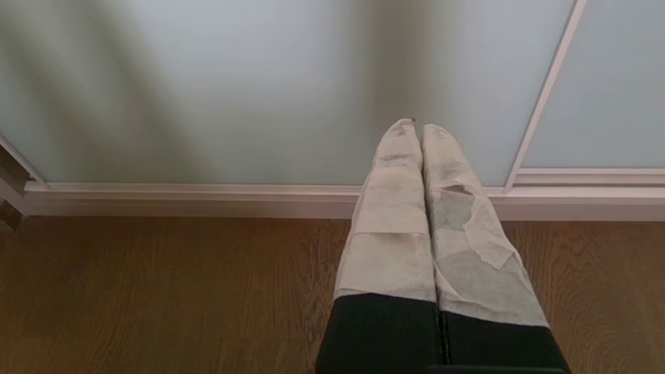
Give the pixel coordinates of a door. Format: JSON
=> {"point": [231, 30]}
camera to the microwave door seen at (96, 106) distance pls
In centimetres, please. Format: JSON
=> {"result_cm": null}
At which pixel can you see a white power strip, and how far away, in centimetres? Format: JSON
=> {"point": null, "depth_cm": null}
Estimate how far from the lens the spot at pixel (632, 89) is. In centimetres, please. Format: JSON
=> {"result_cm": 62.6}
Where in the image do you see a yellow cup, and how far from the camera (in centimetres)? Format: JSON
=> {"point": null, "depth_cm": null}
